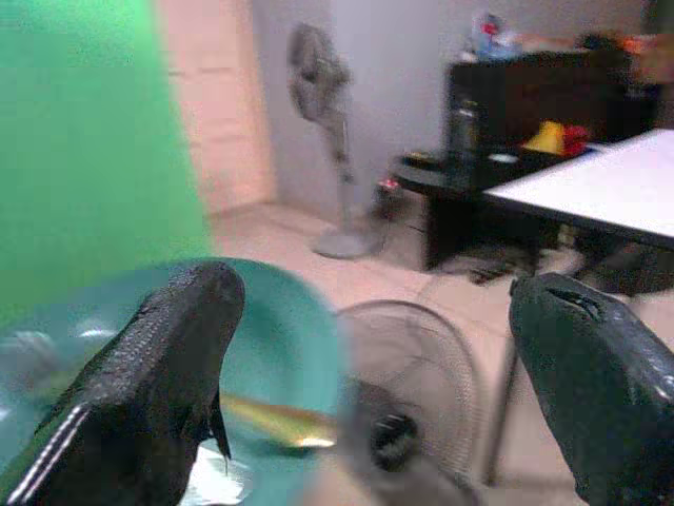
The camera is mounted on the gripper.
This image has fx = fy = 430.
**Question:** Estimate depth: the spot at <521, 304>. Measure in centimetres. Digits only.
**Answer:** 9.5

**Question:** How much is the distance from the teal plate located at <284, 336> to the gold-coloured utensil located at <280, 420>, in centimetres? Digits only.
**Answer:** 4.9

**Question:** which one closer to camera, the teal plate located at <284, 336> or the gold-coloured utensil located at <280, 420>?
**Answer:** gold-coloured utensil

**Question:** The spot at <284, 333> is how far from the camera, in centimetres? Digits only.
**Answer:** 22.0

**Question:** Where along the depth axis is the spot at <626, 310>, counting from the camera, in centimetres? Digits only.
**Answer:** 7.4

